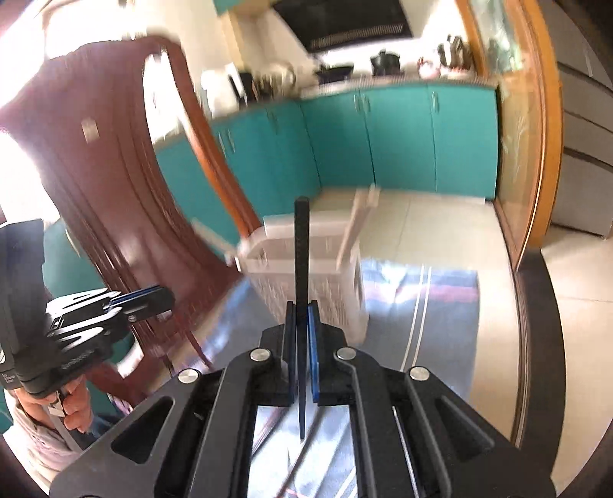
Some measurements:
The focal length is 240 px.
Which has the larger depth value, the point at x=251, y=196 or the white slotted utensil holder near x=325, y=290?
point at x=251, y=196

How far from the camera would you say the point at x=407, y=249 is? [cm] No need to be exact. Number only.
110

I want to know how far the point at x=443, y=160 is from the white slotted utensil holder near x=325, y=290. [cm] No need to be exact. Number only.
140

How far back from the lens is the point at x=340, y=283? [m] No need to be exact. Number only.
0.25

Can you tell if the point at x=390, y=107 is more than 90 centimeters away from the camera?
yep

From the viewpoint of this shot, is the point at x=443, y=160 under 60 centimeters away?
nope

